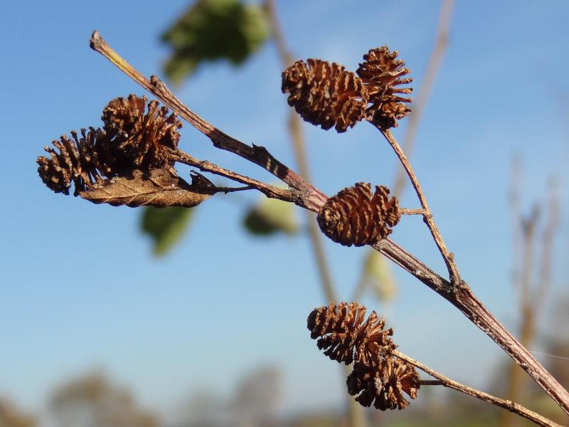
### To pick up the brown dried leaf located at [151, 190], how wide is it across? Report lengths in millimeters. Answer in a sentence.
To fit around the brown dried leaf located at [151, 190], the fingers should spread 6 mm.

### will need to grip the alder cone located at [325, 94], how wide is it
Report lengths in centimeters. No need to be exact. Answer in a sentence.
The real width of the alder cone located at [325, 94] is roughly 1 cm.

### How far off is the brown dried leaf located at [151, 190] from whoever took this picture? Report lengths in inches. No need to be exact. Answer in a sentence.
The distance between the lens and the brown dried leaf located at [151, 190] is 6 in.

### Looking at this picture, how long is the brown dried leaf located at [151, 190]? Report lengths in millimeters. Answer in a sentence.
End to end, the brown dried leaf located at [151, 190] spans about 25 mm.

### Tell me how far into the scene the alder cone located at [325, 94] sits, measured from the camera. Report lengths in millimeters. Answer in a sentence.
Relative to the camera, the alder cone located at [325, 94] sits at a depth of 155 mm.

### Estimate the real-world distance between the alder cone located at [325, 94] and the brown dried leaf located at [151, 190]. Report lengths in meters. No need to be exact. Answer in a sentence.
The distance of the alder cone located at [325, 94] from the brown dried leaf located at [151, 190] is about 0.04 m.

